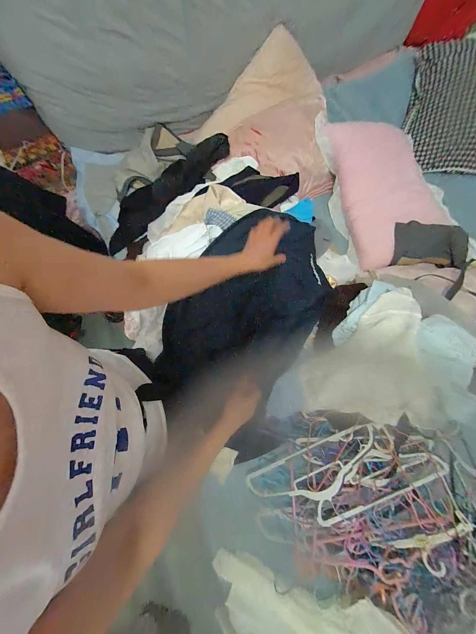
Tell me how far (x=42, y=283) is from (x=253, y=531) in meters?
0.81

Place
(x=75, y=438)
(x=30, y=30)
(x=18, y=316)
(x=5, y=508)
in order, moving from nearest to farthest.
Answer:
(x=5, y=508)
(x=18, y=316)
(x=75, y=438)
(x=30, y=30)

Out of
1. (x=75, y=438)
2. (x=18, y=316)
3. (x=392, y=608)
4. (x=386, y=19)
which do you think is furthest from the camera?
(x=386, y=19)

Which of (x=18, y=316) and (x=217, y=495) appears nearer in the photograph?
(x=18, y=316)

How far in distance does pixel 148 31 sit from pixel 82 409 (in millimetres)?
1369

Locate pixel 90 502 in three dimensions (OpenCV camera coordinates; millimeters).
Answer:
(-139, 175, 210)

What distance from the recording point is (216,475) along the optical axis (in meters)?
0.70

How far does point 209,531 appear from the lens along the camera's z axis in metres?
0.65

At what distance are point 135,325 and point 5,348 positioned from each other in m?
0.70

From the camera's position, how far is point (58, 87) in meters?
0.85

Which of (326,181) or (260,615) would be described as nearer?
(260,615)

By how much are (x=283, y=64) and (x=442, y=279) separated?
1.10 metres

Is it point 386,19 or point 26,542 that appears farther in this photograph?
point 386,19

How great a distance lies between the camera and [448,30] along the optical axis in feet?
3.69

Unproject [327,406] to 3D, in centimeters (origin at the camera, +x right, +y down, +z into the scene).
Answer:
(27.0, 26.9, 67.5)

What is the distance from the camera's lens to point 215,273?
0.45m

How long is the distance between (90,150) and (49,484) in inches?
52.81

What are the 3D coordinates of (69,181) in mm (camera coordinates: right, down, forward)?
(-745, -600, 987)

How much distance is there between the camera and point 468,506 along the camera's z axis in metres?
0.64

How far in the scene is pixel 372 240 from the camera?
976mm

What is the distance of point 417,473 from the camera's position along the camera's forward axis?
25.14 inches

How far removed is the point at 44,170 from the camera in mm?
988

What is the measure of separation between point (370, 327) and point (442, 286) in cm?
33.8
